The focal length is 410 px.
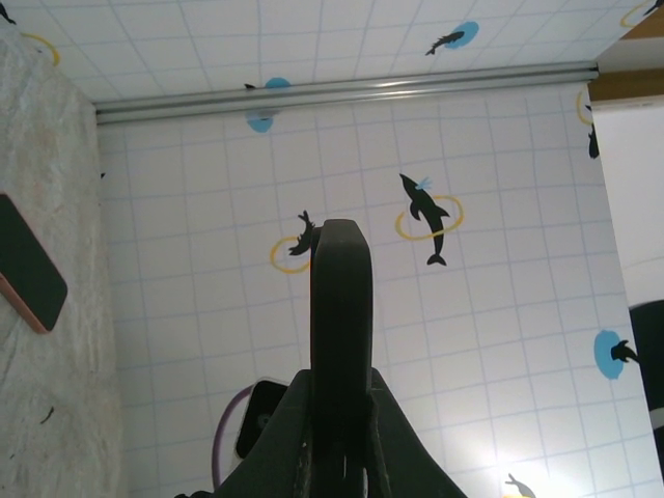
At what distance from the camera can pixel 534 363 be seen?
2.520 feet

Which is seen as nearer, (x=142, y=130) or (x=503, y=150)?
(x=142, y=130)

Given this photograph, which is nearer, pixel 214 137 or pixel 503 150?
pixel 214 137

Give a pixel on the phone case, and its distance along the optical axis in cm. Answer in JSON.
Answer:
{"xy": [31, 266], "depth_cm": 42.2}

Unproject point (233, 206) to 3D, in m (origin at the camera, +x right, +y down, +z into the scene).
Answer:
(-0.175, -0.079, 0.734)

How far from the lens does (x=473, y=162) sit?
79.2 centimetres

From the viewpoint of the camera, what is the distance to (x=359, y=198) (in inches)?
29.97

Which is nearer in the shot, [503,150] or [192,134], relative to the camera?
[192,134]

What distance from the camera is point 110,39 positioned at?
547mm

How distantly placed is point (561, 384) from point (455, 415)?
0.718 feet

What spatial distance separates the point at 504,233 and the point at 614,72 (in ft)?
2.175

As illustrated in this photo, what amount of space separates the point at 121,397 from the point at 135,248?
0.254m

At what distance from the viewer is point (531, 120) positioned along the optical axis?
81.3 cm

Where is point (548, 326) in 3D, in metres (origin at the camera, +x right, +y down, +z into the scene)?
(0.419, 0.145, 0.778)

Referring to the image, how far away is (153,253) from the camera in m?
0.711

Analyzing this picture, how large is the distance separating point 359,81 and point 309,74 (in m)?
0.099

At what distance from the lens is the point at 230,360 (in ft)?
2.322

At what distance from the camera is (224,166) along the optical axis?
0.740 meters
